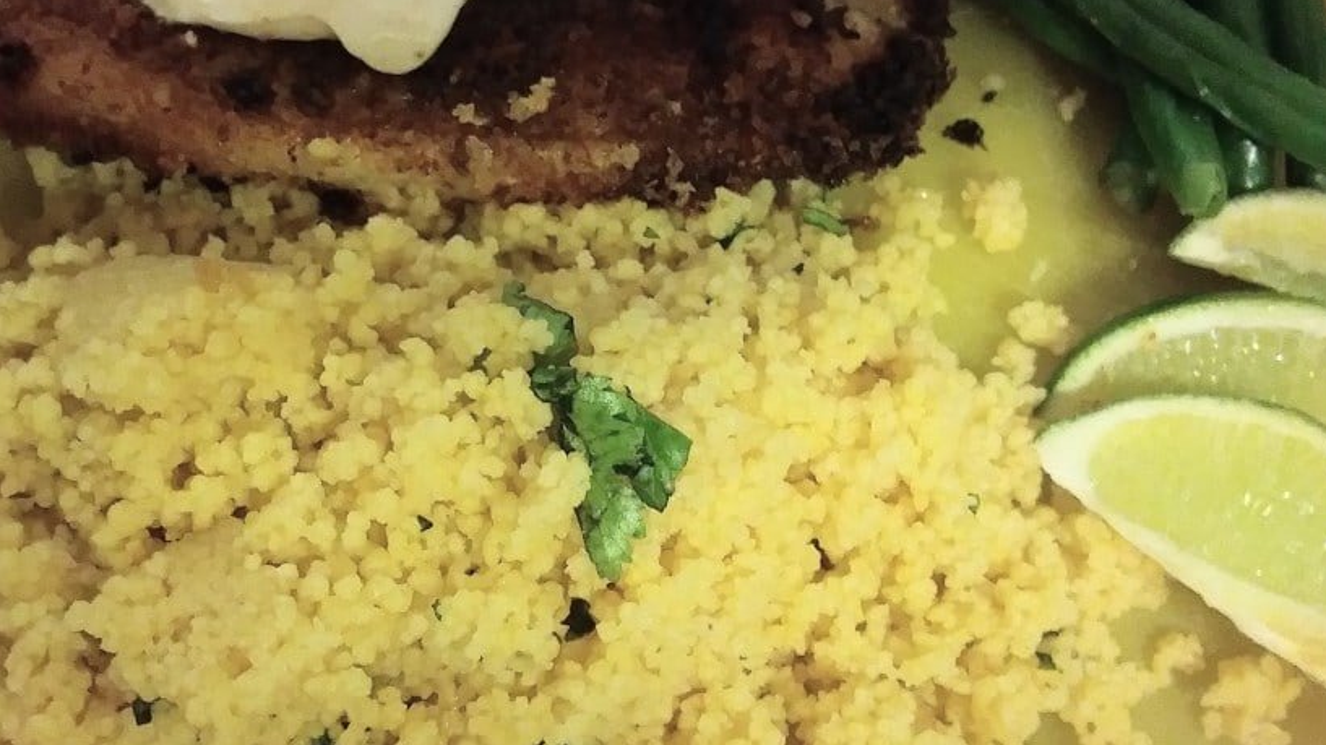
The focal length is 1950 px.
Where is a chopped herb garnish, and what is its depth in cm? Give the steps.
Pixel: (604, 442)
Edges: (520, 284), (643, 534)
Size in the image = √((643 − 520)² + (534 − 284)²) = 279 px
Physical size ≈ 3.1 cm
Depth = focal length × physical size / size in the image = 1950 × 3.1 / 279 = 21.7 cm
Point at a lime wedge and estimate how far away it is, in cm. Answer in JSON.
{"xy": [1286, 546], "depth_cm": 22.6}
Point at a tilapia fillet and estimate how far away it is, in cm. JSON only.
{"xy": [304, 109], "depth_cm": 22.7}
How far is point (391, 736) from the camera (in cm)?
21.3
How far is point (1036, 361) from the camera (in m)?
0.243
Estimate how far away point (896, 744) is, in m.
0.221
